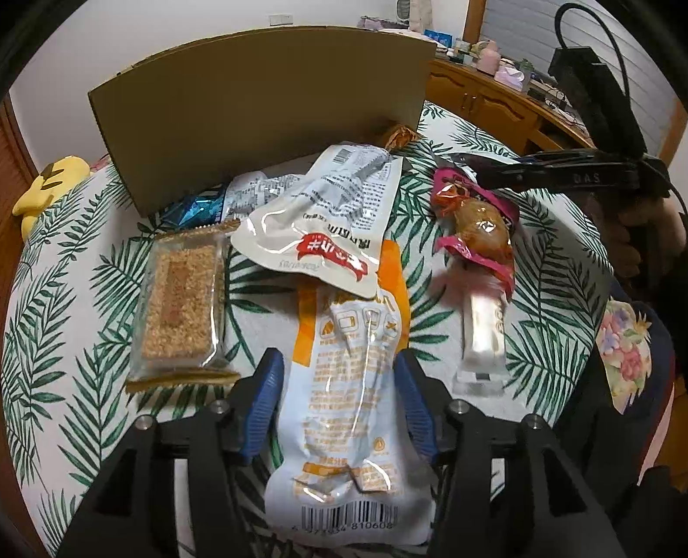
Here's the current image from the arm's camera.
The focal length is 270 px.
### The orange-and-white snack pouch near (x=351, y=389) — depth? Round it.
Looks like 10 cm.

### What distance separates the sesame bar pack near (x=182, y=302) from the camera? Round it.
It's roughly 12 cm from the lens.

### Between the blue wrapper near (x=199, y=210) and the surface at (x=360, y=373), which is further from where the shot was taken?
The blue wrapper near (x=199, y=210), it's more distant.

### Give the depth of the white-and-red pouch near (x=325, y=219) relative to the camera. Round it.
14 cm from the camera.

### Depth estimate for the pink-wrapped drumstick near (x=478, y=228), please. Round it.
About 15 cm from the camera.

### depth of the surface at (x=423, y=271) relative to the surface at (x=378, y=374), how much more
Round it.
About 6 cm further away.

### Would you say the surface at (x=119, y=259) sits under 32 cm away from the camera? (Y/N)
Y

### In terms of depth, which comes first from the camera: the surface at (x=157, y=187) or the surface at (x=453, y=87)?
The surface at (x=157, y=187) is in front.

